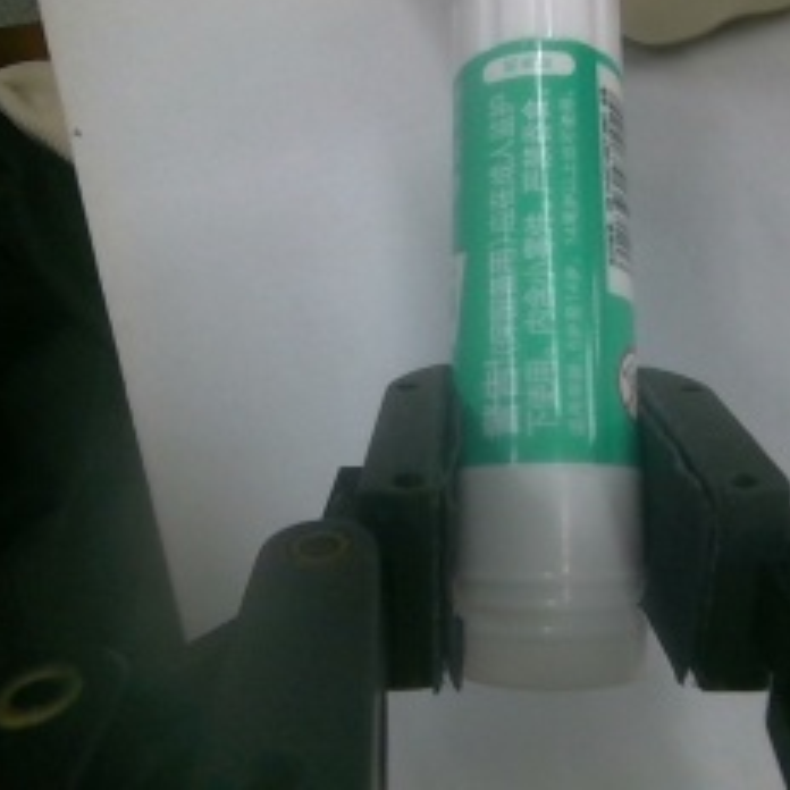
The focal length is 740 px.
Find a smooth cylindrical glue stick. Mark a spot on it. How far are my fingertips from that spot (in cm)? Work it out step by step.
Where the fingertips would meet: at (533, 437), depth ≈ 11.2 cm
Smooth cylindrical glue stick: at (549, 485), depth ≈ 7.8 cm
Forward = object depth - fingertip depth = 7.8 - 11.2 = -3.4 cm
Right of the fingertips ≈ -0.1 cm
Down from the fingertips ≈ 0.3 cm
Straight-line distance = √(forward² + right² + down²) = √((-3.4)² + (-0.1)² + 0.3²) = 3.4 cm
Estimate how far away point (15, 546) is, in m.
0.217
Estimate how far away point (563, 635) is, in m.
0.077
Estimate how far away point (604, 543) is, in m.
0.079
